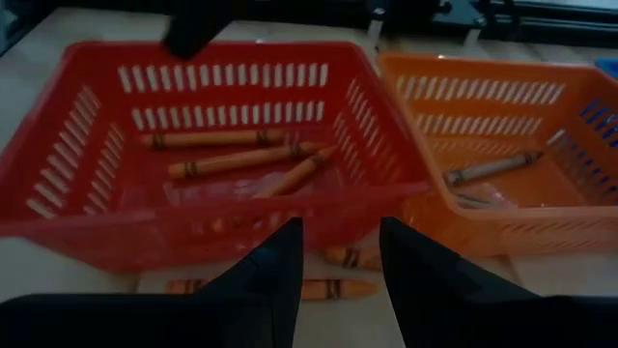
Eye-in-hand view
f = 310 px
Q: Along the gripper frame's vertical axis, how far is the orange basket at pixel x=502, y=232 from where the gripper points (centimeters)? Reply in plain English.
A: About 1.3 cm down.
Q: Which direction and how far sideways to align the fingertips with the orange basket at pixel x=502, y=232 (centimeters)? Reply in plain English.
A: From here, 6.9 cm to the right.
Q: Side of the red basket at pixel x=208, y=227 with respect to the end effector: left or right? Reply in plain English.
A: Left, that's it.
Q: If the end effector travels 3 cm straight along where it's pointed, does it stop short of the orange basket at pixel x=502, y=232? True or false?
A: false
